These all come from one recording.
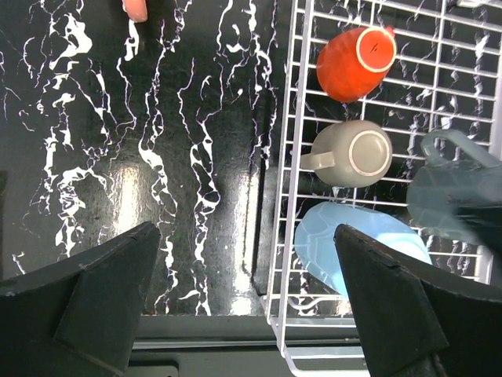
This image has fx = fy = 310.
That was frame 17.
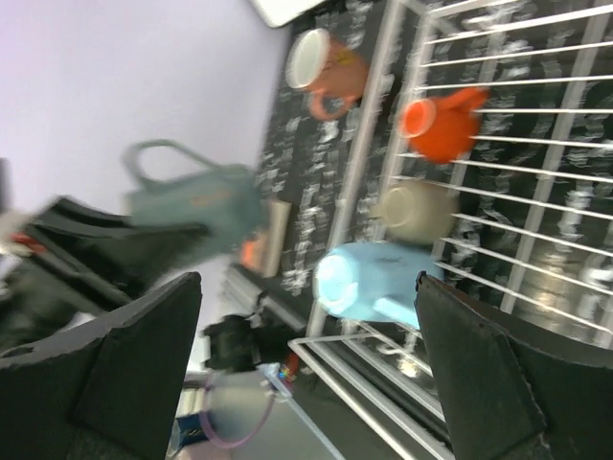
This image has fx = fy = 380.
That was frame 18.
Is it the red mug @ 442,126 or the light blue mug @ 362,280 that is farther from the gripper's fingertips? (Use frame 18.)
red mug
